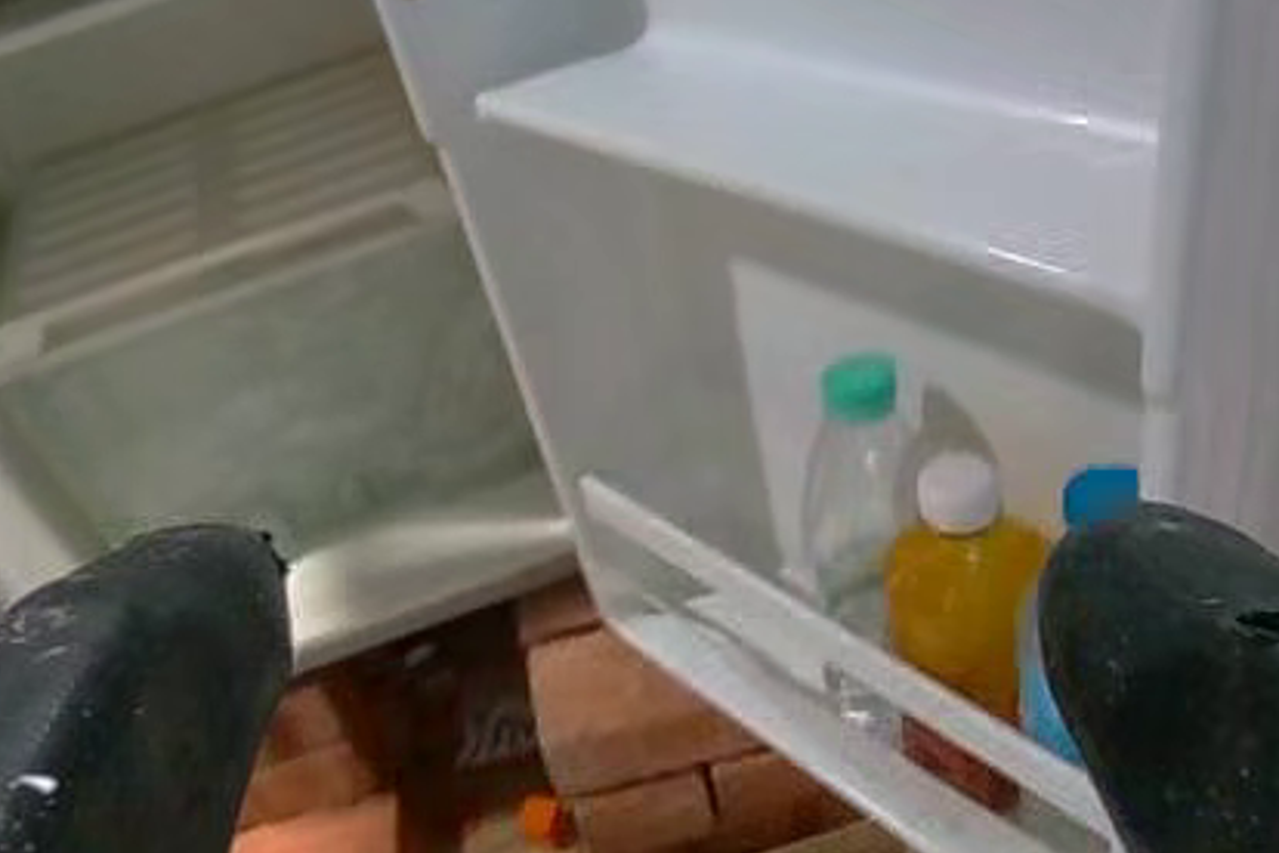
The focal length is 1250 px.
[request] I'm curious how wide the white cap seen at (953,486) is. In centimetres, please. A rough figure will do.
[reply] 3 cm
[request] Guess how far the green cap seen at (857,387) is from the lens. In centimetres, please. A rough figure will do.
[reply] 49 cm
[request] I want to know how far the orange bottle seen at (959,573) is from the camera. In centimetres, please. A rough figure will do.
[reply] 48 cm
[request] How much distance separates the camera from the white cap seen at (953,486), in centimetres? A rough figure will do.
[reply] 47 cm
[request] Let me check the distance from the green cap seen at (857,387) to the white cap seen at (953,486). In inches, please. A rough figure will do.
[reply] 2 in
